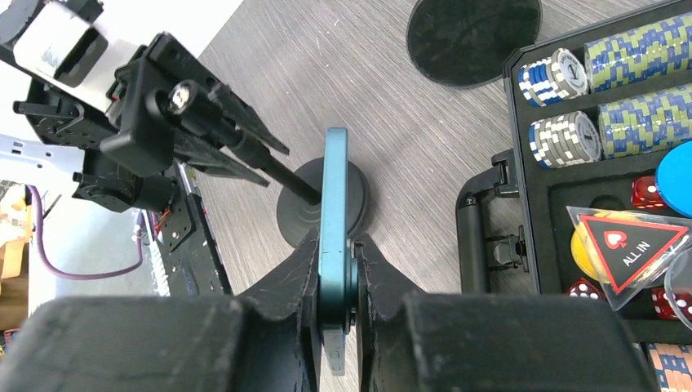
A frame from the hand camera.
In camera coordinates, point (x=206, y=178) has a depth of 57 centimetres.
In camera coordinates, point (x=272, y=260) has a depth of 45 centimetres.
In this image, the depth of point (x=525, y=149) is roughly 27 centimetres.
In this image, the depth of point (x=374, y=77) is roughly 43 centimetres.
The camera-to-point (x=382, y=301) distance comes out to 7 centimetres.
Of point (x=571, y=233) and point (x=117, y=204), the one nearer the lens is point (x=571, y=233).
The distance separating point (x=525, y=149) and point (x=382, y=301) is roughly 24 centimetres.
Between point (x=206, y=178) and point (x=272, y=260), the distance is 21 centimetres.
